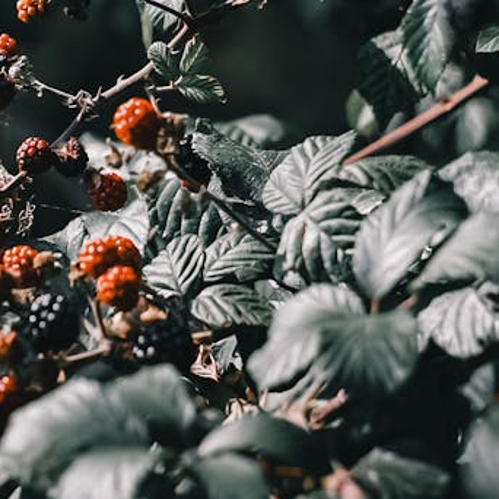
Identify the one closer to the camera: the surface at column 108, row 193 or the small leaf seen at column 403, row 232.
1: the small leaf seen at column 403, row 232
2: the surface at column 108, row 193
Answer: 1
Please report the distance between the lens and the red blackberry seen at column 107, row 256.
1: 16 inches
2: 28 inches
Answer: 1
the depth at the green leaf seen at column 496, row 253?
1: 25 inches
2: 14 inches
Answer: 2
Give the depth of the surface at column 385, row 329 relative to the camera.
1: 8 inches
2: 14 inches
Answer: 2
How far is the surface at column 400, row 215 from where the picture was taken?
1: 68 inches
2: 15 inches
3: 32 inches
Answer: 2
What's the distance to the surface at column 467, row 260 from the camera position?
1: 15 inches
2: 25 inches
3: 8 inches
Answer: 1
